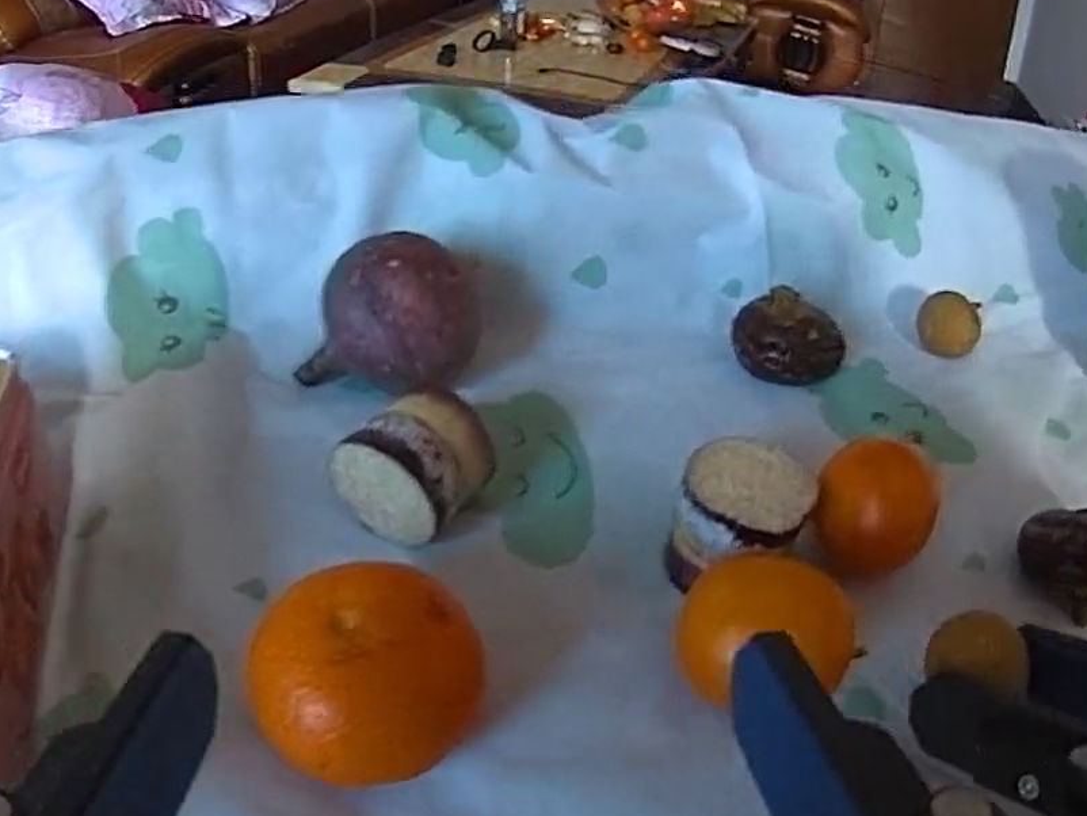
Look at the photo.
State which way the large orange at column 365, row 671 must move sideways for it to be horizontally centred in the photo.
Answer: Right
The large orange at column 365, row 671 is the target. Which way does the small yellow fruit at column 972, row 651 have to move in the image to reach it, right or left?
Answer: Left
which way does the purple passion fruit at column 399, row 323 move in the image to get to the large orange at column 365, row 671, up or down?
Answer: Down
Which way along the image's horizontal axis does the purple passion fruit at column 399, row 323 need to go to meet the small yellow fruit at column 972, row 651? Reply with left or right.
Answer: Right
Is the large orange at column 365, row 671 narrow enough for gripper fingers that max out at 0.92in?
Answer: No
On screen, must the purple passion fruit at column 399, row 323 move down or up to reach the small yellow fruit at column 972, row 651?
Answer: Down
Which way, closer to the camera or farther from it, must the purple passion fruit at column 399, row 323 be carried to arrive at the small yellow fruit at column 972, row 651?
Answer: Closer
If the robot picked up the purple passion fruit at column 399, row 323 and set it down at the large orange at column 365, row 671, would the object move farther from the camera or closer to the camera?
Answer: Closer
